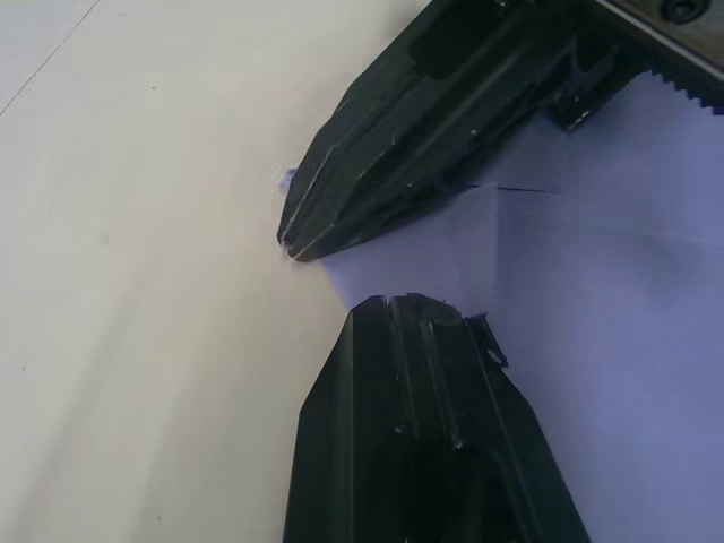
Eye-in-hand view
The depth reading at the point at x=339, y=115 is 8.6 centimeters.
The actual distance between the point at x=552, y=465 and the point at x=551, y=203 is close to 6.1 centimeters.
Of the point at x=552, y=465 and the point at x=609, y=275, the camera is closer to the point at x=552, y=465.
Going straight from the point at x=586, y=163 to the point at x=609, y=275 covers 2.7 centimeters.
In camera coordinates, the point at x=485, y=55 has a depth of 7.6 centimeters.
